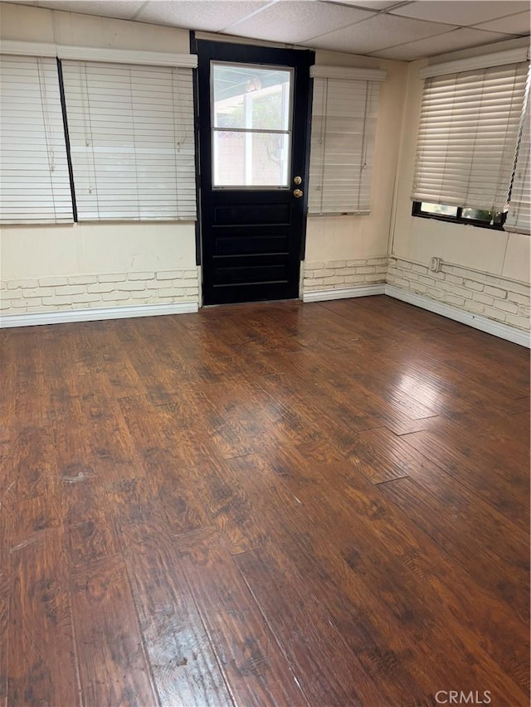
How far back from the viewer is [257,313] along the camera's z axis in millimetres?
4664

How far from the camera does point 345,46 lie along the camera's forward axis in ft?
14.0

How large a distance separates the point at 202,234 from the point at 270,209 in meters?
0.70

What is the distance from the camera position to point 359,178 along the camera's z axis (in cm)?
494

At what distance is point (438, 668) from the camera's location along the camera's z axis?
56.6 inches

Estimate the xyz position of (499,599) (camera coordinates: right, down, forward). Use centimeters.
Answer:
(77, 81, 167)

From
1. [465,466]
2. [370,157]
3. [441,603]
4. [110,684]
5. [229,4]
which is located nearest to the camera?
[110,684]

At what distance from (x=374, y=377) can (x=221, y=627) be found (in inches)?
84.2

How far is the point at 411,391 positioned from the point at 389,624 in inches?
70.9

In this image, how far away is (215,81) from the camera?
4.21 metres

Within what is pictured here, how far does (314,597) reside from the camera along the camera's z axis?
1.67 meters

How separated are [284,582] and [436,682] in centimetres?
54

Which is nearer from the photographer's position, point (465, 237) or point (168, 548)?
point (168, 548)

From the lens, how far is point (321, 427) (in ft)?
8.95

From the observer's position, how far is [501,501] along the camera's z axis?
2154 millimetres

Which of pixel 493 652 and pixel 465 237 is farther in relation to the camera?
pixel 465 237

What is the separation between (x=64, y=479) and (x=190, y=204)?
9.32 feet

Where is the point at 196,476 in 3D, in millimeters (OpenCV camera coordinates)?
(-312, 556, 2283)

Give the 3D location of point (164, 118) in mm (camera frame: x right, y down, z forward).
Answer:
(-817, -1904, 4113)

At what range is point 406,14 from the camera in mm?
3268

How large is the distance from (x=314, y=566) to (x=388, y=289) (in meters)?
4.09

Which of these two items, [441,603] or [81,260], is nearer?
[441,603]

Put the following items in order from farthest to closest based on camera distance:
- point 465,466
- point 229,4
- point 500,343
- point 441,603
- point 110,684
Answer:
point 500,343
point 229,4
point 465,466
point 441,603
point 110,684
